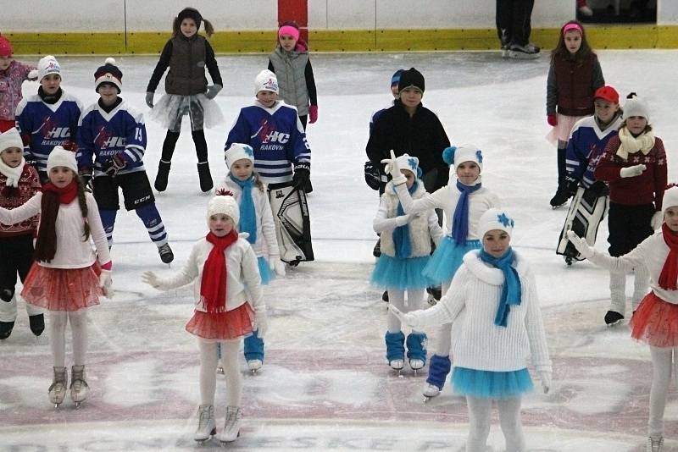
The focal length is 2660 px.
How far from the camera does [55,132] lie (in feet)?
62.2

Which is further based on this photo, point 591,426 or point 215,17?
point 215,17

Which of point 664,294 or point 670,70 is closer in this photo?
point 664,294

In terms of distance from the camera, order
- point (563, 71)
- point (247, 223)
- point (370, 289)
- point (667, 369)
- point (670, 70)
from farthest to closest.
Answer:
point (670, 70), point (563, 71), point (370, 289), point (247, 223), point (667, 369)

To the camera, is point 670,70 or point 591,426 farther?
point 670,70

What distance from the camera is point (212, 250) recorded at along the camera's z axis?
13.1m

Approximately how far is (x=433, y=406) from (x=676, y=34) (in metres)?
25.4

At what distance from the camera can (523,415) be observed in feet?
45.9

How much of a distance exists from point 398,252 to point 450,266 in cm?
91

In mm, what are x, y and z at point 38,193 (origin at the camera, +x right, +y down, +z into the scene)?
(-1669, -181, 14797)

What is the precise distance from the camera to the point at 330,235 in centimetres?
2208

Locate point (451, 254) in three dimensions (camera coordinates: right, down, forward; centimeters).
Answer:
(60, 15, 1432)

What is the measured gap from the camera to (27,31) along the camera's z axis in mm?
39656

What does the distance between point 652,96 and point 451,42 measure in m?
8.12

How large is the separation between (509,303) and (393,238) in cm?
364

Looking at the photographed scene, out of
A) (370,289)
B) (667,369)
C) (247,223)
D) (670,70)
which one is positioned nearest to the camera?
(667,369)

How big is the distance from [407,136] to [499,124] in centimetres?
1394

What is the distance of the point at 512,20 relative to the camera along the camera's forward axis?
38.2 meters

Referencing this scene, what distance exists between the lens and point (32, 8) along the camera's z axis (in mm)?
39625

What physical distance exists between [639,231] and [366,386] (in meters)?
2.71

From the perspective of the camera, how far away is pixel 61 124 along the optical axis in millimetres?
18969

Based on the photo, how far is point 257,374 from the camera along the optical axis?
50.6 feet

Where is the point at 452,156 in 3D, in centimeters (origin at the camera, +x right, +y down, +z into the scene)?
(62, -38, 1462)
